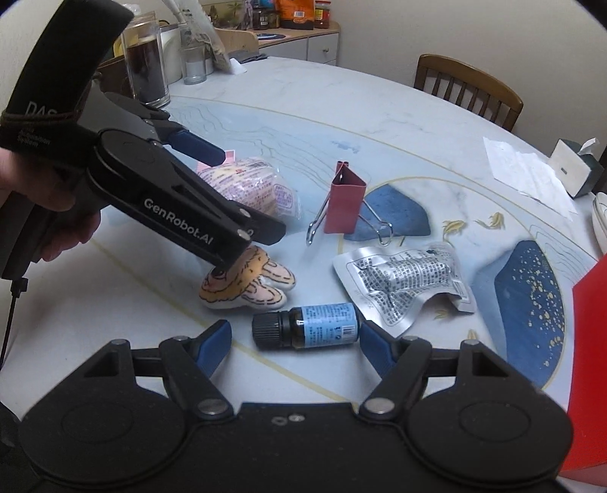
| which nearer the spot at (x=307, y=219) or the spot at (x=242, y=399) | The spot at (x=242, y=399) |
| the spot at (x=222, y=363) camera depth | 161 millimetres |
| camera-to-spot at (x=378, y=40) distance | 873 millimetres |
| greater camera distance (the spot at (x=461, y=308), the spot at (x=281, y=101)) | The spot at (x=281, y=101) |
